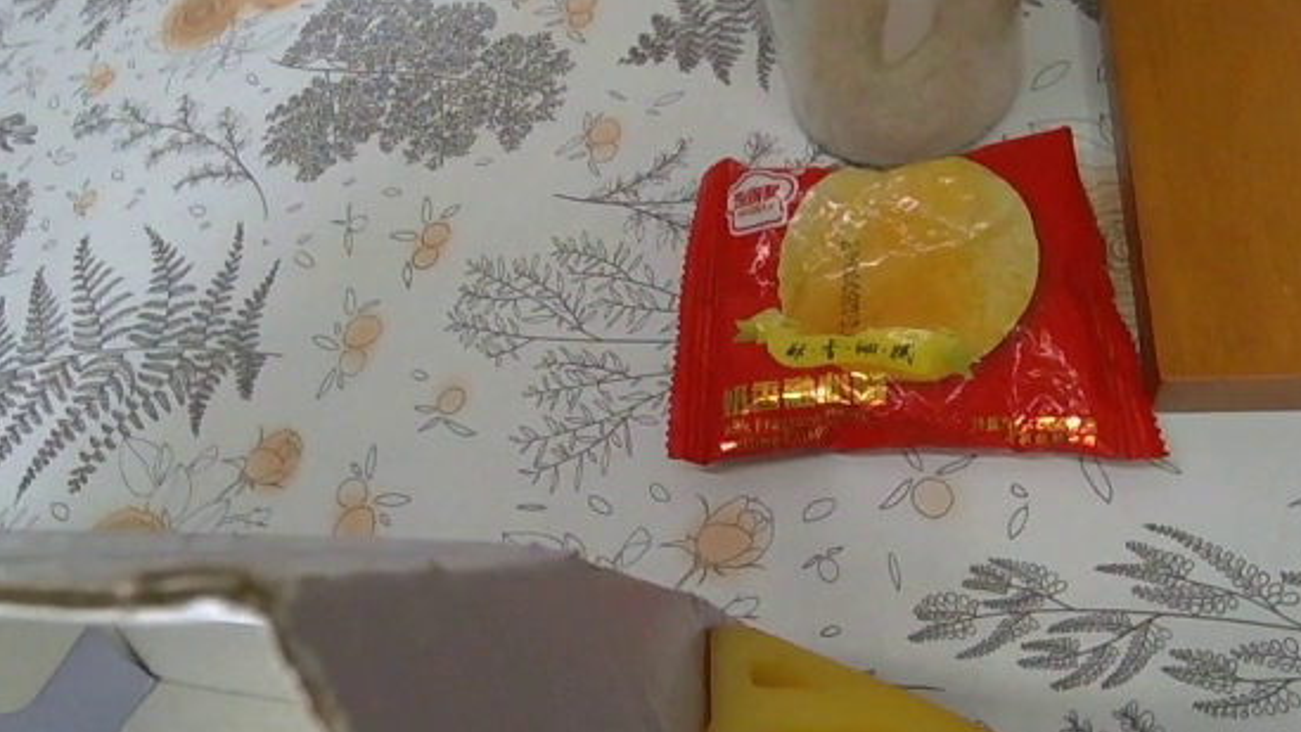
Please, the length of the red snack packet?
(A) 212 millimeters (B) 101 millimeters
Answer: B
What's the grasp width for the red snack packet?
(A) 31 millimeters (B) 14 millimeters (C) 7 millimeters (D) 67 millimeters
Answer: D
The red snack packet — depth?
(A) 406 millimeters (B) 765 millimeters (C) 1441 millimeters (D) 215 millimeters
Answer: D
